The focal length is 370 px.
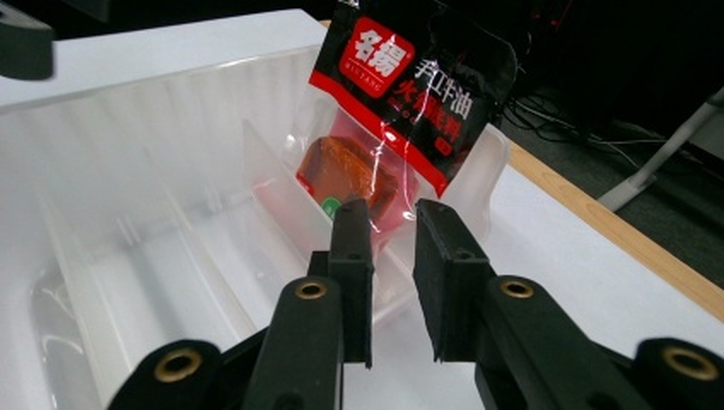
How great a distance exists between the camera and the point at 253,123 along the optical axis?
224 millimetres

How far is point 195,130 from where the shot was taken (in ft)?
0.67

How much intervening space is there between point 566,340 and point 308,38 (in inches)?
17.11

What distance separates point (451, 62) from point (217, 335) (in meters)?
0.18

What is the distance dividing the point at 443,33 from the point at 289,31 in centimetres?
30.5

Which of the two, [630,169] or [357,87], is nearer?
[357,87]

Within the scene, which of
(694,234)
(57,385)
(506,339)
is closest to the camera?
(506,339)

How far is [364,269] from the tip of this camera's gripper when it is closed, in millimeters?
40

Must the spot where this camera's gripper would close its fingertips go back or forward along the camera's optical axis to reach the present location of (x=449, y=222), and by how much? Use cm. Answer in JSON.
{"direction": "back", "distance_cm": 2.1}

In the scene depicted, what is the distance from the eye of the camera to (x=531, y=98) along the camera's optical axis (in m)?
1.76

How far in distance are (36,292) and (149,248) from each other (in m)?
0.06

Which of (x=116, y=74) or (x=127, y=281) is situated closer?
(x=127, y=281)

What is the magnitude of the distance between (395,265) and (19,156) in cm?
19.2

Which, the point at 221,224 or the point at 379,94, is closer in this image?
the point at 379,94

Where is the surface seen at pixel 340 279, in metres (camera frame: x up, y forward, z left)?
(-0.015, 0.074, 0.004)

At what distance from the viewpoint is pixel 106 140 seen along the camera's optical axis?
178 millimetres

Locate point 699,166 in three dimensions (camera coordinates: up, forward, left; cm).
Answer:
(16.7, 155.4, -143.2)

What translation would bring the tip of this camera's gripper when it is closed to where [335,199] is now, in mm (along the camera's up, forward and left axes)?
(12, 88, 22)

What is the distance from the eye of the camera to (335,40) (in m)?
0.21

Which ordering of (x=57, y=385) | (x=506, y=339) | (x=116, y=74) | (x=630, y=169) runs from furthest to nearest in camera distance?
(x=630, y=169) → (x=116, y=74) → (x=57, y=385) → (x=506, y=339)

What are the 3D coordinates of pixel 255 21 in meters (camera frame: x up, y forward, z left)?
(0.215, 0.430, 0.122)

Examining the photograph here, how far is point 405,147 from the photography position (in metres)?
0.18

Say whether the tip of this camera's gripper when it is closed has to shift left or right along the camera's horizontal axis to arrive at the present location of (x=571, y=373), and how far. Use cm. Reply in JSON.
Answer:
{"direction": "right", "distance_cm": 2.0}

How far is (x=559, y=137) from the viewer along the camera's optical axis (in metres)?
1.58

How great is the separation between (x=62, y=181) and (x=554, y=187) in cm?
36.4

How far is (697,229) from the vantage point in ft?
4.32

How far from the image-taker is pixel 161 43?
36.8 cm
